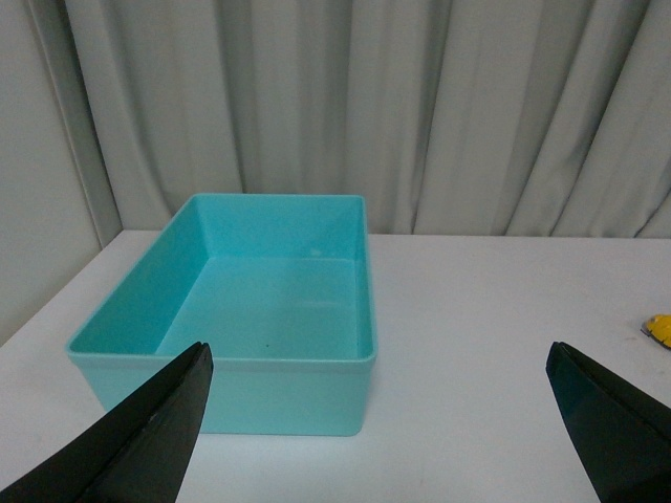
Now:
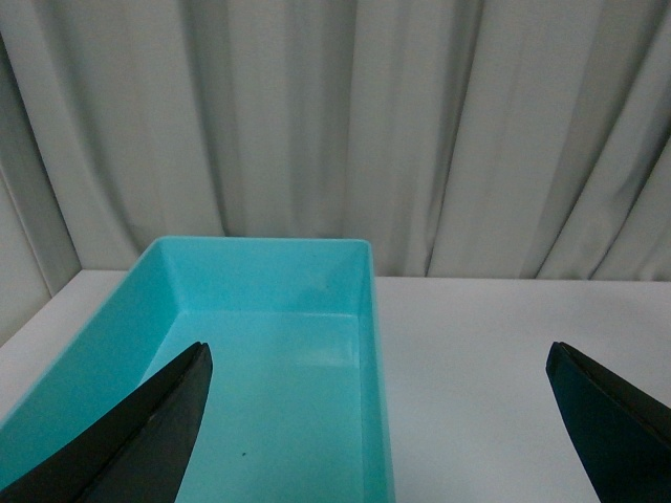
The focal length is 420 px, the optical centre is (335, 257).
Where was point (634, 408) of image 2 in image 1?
on the gripper
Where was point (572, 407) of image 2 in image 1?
on the gripper
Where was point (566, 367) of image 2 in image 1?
on the gripper
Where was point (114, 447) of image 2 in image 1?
on the gripper
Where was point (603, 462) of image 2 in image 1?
on the gripper
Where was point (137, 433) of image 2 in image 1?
on the gripper
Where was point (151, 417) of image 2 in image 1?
on the gripper
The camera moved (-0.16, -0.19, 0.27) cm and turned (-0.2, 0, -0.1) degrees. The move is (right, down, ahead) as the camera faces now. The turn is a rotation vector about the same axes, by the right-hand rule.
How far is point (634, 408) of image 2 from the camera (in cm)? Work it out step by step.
Same point in image 1: it moves with the camera, so can't triangulate
Depth: about 7.6 cm
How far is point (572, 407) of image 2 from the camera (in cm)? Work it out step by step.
Same point in image 1: it moves with the camera, so can't triangulate
Depth: about 9.1 cm
